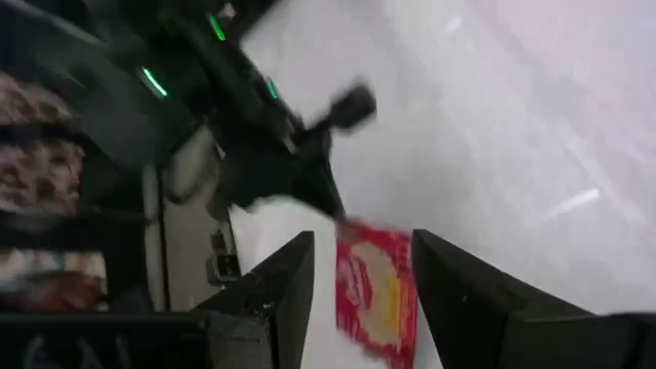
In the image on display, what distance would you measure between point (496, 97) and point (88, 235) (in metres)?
2.546

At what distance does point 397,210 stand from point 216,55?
25.1 centimetres

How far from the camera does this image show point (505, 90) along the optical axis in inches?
13.55

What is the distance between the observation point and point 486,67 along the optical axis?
36.2 centimetres

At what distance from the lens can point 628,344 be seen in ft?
0.120

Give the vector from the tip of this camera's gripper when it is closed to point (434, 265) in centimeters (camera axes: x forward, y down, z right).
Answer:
(-2.3, 0.2, 1.7)

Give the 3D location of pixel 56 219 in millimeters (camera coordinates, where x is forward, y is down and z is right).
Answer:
(2048, 209, -1698)

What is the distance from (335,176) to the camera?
45.4cm

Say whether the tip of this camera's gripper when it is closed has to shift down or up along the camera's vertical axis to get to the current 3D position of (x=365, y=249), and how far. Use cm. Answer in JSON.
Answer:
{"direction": "down", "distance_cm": 4.3}

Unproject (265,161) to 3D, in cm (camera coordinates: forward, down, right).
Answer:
(26.6, -2.0, -5.0)

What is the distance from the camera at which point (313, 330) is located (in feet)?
1.375

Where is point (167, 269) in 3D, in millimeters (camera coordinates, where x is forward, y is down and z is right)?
(2278, 570, -1113)

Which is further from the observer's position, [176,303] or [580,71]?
[176,303]

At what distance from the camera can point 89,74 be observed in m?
0.193

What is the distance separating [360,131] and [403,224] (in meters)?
0.142

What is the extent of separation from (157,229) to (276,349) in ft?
9.054

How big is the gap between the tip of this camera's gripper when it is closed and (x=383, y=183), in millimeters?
303

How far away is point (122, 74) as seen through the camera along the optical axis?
191mm

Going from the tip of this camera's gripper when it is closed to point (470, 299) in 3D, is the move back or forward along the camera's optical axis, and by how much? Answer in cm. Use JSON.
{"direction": "back", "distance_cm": 4.0}

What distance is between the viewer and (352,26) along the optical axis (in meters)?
0.497

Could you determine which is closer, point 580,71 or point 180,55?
point 180,55

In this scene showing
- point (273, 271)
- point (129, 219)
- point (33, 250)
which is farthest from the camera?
point (129, 219)

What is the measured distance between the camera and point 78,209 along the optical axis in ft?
7.131

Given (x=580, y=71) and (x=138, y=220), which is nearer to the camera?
(x=580, y=71)

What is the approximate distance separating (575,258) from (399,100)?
0.251 meters

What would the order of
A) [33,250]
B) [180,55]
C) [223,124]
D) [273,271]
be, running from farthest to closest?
[33,250], [223,124], [180,55], [273,271]

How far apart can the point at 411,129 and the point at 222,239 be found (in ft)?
1.142
